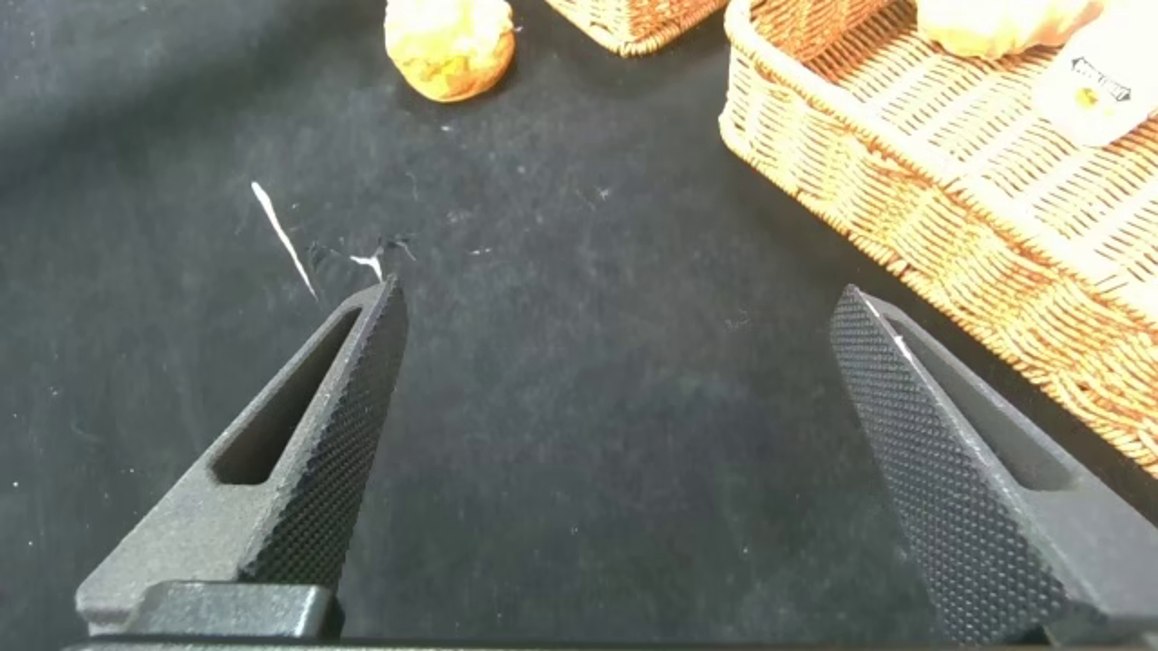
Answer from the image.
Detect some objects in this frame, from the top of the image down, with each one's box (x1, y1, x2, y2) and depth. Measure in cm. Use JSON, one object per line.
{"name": "wicker basket", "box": [720, 0, 1158, 476], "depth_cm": 21.0}
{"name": "bread roll", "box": [384, 0, 516, 103], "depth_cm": 34.3}

